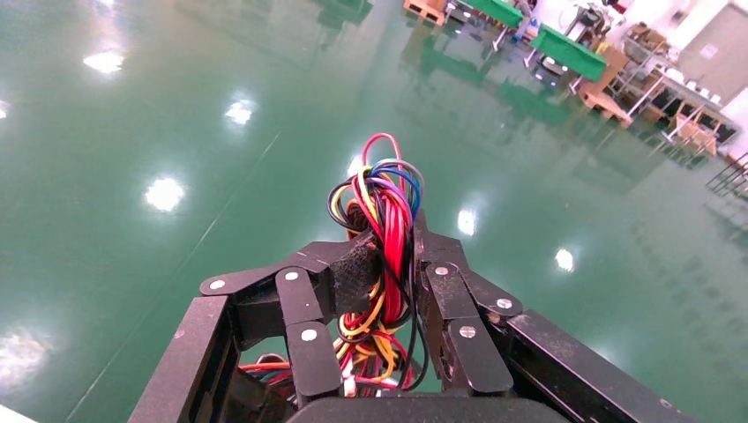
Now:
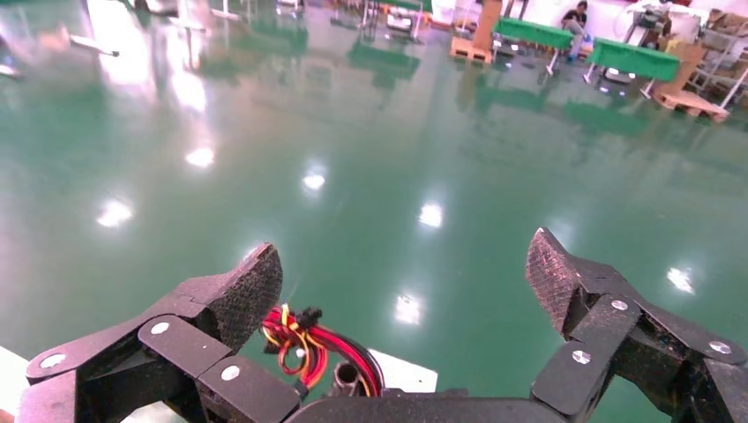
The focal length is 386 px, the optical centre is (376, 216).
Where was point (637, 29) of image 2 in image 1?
[578, 24]
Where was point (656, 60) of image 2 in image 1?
[587, 59]
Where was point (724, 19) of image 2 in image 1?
[647, 34]
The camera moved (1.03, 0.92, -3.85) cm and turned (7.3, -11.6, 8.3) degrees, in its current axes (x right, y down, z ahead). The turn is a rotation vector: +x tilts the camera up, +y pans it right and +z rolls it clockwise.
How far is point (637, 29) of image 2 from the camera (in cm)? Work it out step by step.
Match in image 1: (578, 24)
Lens distortion: small
Corrected for the turn = (578, 24) rotated by (-7.3, 11.6, -8.3) degrees = (643, 28)
Shift in x = 643 - 637 = 6 px, too small to triangulate
Depth by eye ≈ 375.8 cm
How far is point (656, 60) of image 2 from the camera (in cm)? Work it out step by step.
Match in image 1: (587, 59)
Lens distortion: small
Corrected for the turn = (587, 59) rotated by (-7.3, 11.6, -8.3) degrees = (662, 60)
Shift in x = 662 - 656 = 6 px, too small to triangulate
Depth by eye ≈ 361.9 cm
